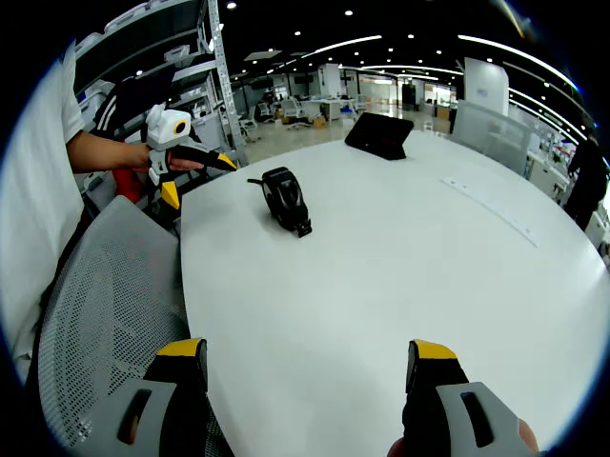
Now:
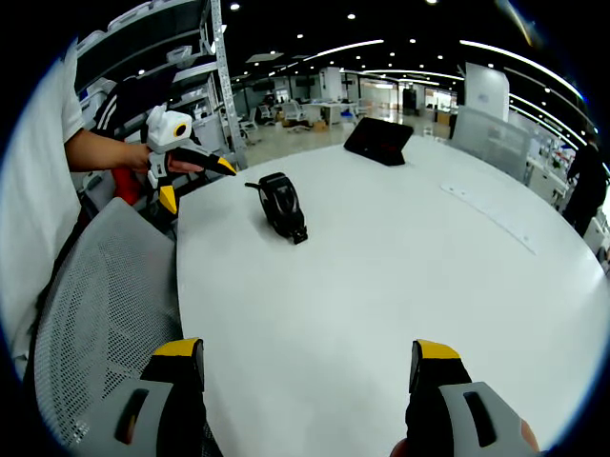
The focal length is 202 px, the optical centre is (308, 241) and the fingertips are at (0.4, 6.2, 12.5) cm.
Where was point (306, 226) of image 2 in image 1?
[310, 219]
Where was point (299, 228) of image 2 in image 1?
[303, 222]
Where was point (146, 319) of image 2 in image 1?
[150, 316]
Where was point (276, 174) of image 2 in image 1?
[279, 169]
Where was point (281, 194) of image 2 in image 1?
[285, 188]
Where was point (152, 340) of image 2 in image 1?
[157, 336]
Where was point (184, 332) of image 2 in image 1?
[190, 328]
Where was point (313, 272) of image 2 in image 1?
[317, 265]
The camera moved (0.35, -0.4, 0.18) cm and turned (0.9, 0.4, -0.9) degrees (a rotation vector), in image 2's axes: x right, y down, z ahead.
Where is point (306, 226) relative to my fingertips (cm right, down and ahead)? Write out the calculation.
Match in image 1: (310, 219)
Lens distortion: small
Without the rotation = (310, 219) rotated by (-0.9, -0.4, 0.9) degrees = (309, 222)
Parallax in y = 222 - 226 = -4 px, too small to triangulate
Depth by eye: about 29.5 cm
Right of the camera = (x - centre x) * depth / focal length = (306 - 308) * 29.5 / 202 = -0.3 cm
Down from the camera = (y - centre y) * depth / focal length = (226 - 241) * 29.5 / 202 = -2.2 cm
Offset = (right, down, depth) - fingertips = (-0.3, -2.2, 29.5) - (0.4, 6.2, 12.5) = (-0.7, -8.4, 17.0) cm
Is that point where the fingertips would close? no
